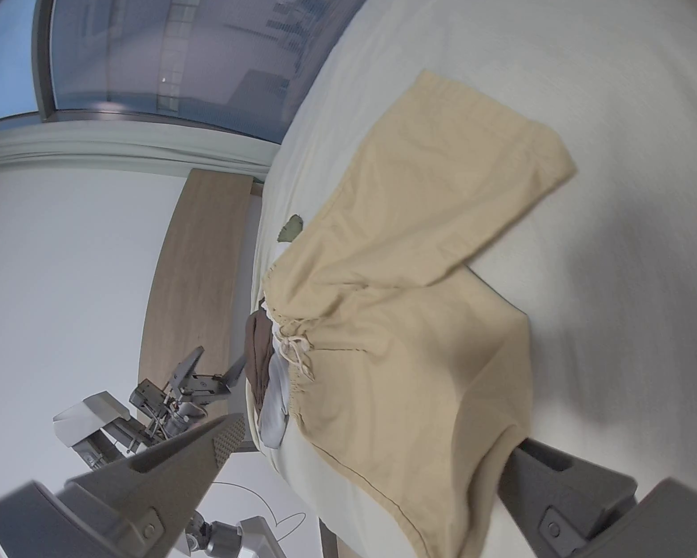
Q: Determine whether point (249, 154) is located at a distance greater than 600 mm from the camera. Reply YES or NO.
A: YES
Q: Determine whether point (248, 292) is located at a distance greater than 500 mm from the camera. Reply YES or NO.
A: YES
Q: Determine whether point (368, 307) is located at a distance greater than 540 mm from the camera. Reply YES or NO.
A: NO
